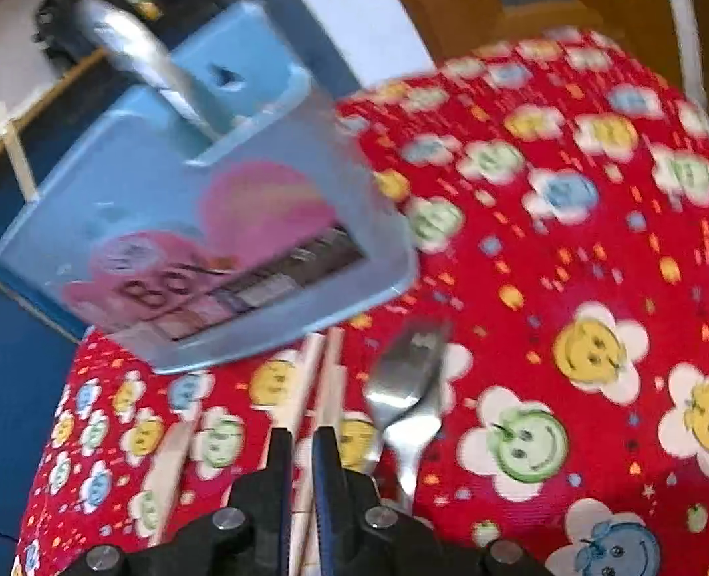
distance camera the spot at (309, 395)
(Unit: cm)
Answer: Maybe 18.2 centimetres.
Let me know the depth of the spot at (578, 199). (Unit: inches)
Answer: 7.0 inches, roughly.
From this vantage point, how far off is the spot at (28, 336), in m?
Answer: Approximately 0.495 metres.
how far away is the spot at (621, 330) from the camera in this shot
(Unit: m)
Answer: 0.132 metres.
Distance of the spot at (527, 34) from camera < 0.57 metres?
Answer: No.
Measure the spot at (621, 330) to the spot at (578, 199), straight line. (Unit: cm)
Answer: About 7.6 centimetres.
